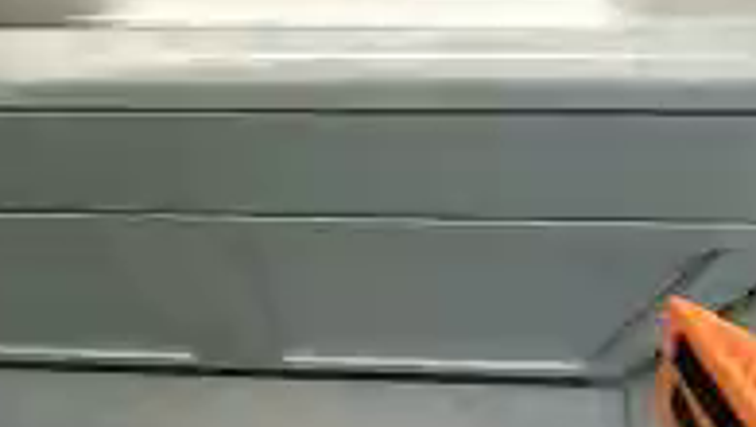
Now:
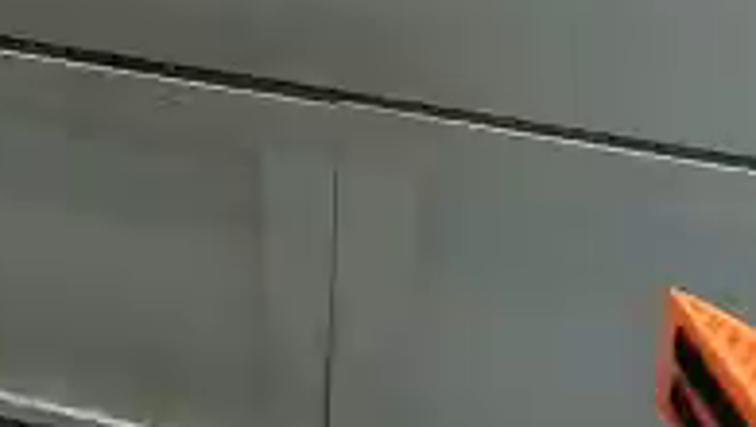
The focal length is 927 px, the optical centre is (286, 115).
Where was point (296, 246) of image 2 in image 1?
[153, 270]
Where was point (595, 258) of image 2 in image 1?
[384, 259]
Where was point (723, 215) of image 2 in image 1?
[466, 238]
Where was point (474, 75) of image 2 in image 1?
[243, 199]
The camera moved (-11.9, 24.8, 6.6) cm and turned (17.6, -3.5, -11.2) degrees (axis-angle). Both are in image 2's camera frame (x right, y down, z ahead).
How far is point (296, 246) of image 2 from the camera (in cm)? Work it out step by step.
Same point in image 1: (153, 270)
Lens distortion: small
With the camera's turn undone = (153, 270) rotated by (-17.6, 3.5, 11.2) degrees = (140, 557)
Shift in y = 557 − 246 = 311 px
Pixels from centre = 557 − 115 = 442 px
Depth = (focal length × move down − pixels from centre × move ahead) / shift = (927 × 24.8 − 442 × 6.6) / 311 = (22989.6 − 2917.2) / 311 = 20072.4 / 311 = 64.5 cm
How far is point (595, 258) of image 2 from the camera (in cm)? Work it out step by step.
Same point in image 1: (384, 259)
Lens distortion: small
With the camera's turn undone = (384, 259) rotated by (-17.6, 3.5, 11.2) degrees = (392, 602)
Shift in y = 602 − 258 = 344 px
Pixels from centre = 602 − 115 = 487 px
Depth = (focal length × move down − pixels from centre × move ahead) / shift = (927 × 24.8 − 487 × 6.6) / 344 = (22989.6 − 3214.2) / 344 = 19775.4 / 344 = 57.5 cm
